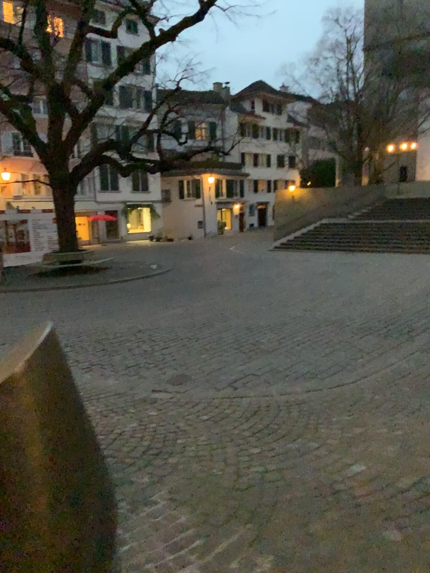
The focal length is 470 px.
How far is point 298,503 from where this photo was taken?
2676 millimetres

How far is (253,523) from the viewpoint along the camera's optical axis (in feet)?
8.16

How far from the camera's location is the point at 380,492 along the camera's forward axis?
2.75m

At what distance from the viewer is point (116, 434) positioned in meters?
3.76

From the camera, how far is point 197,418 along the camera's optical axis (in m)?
4.15

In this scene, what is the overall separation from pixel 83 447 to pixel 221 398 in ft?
9.94

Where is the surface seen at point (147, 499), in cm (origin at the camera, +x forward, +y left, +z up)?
(274, 38, -127)

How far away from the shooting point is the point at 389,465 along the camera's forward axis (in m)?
3.08

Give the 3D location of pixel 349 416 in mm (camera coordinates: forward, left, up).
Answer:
(4074, -1167, -1174)

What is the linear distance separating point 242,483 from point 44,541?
160 centimetres

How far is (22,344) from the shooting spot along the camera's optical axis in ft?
5.69

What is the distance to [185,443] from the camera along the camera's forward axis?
11.7 ft

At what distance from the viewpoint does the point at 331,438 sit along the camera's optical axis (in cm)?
360

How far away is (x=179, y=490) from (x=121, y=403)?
1.85 metres

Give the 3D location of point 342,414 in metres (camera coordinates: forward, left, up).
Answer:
(4.14, -1.13, -1.18)
